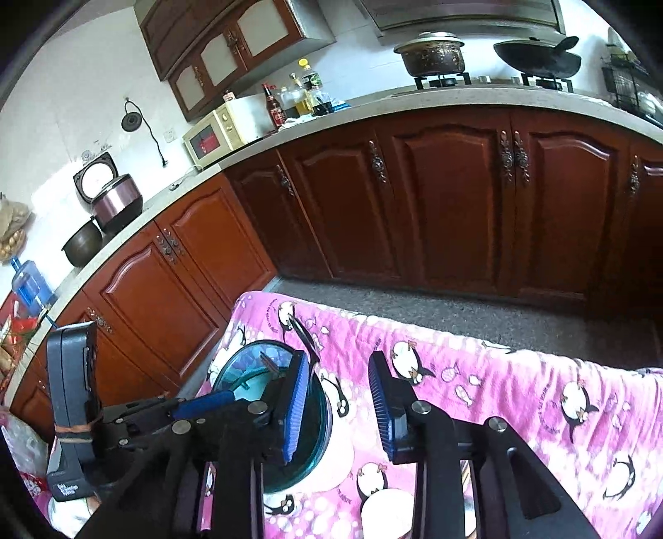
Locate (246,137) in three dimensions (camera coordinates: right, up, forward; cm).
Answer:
(-46.6, 83.2, 111.2)

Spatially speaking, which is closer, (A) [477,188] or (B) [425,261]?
(A) [477,188]

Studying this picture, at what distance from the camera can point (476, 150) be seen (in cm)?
53.8

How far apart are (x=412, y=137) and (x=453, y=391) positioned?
0.677 metres

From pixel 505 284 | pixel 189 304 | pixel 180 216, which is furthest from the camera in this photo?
pixel 189 304

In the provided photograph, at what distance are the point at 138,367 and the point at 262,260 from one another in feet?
2.854

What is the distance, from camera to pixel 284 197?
3.362ft

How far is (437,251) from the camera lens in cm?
85.6

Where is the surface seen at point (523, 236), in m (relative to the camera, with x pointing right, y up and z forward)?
(0.593, 0.184, 0.623)

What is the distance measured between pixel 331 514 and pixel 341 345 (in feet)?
0.667

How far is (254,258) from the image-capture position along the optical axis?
1.324m

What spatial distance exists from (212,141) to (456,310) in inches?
60.71

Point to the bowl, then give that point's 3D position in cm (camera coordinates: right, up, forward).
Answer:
[232, 369], at (-9.2, -6.8, 21.2)

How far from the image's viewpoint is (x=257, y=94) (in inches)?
43.08

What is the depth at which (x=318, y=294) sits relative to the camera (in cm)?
132.6

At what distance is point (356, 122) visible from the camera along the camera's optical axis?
0.649 meters

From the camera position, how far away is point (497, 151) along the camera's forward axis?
0.503 m

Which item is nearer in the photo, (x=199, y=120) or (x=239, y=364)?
(x=239, y=364)
